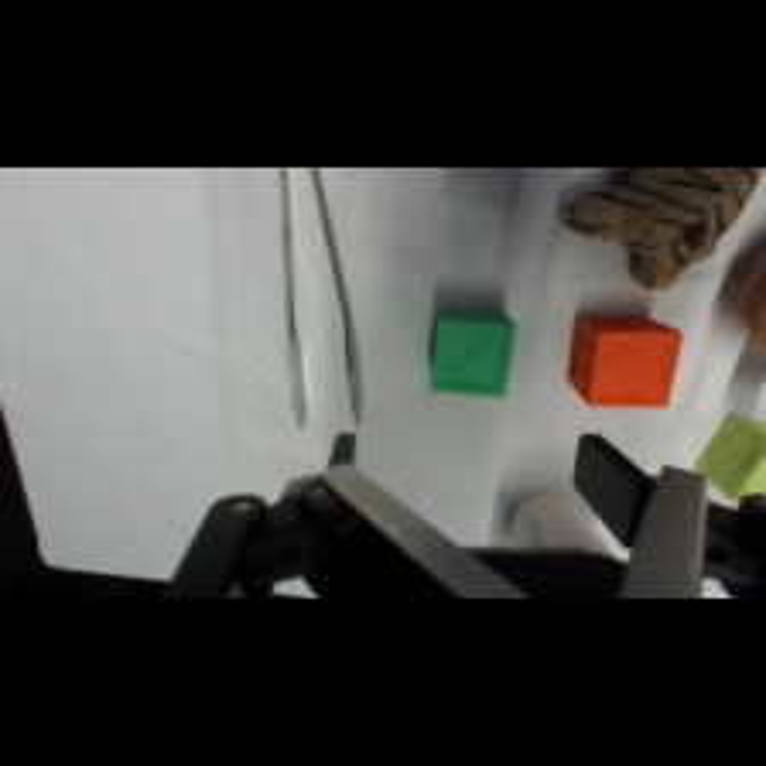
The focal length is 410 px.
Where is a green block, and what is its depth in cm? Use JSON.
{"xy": [473, 353], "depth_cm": 29.8}
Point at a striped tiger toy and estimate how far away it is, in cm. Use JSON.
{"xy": [668, 220], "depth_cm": 23.9}
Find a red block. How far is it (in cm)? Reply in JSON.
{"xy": [617, 364], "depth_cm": 28.9}
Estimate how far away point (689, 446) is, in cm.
35.7
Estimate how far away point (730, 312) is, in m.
0.318
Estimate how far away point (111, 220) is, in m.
0.341
